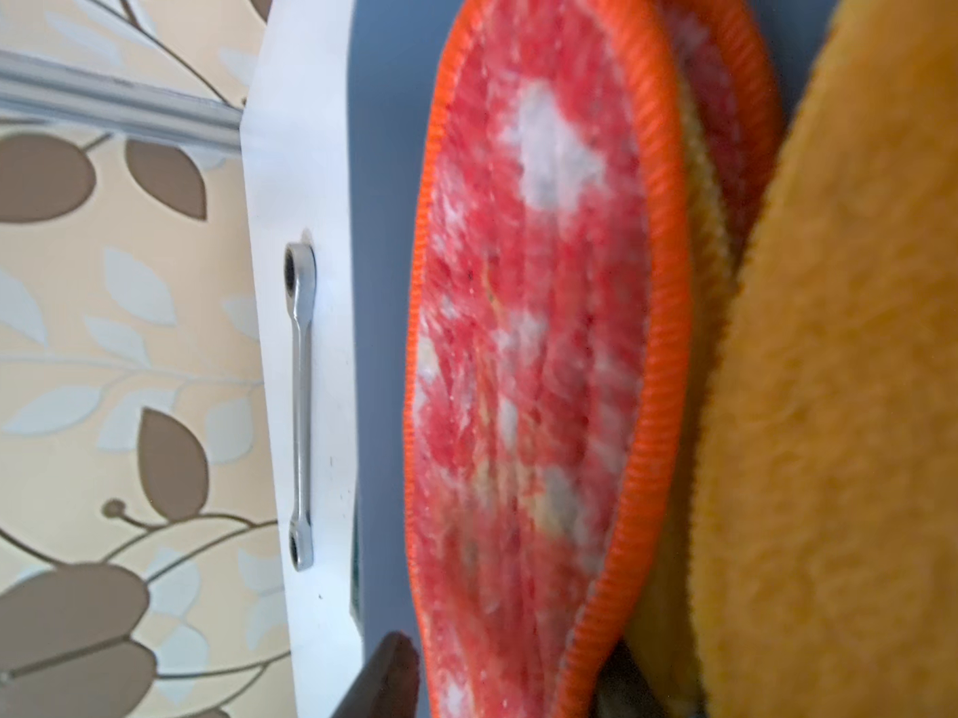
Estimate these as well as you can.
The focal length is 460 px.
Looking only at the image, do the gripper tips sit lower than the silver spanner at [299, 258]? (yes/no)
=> yes
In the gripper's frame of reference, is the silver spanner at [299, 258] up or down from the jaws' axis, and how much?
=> up: 1.5 in
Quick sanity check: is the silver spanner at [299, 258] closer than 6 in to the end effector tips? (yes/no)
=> no
